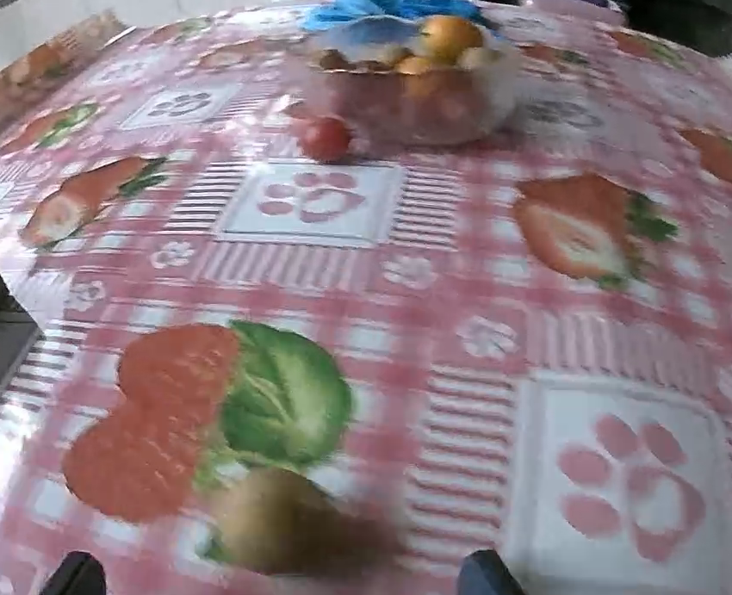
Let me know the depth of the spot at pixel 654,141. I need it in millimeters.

Its depth is about 286 mm.

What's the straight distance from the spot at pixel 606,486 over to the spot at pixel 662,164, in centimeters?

About 21.4 cm, straight-line.

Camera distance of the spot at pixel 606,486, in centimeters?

Maybe 13.0 cm.

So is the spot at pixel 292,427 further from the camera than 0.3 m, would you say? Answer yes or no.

No.

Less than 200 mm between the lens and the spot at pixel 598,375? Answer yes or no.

Yes.

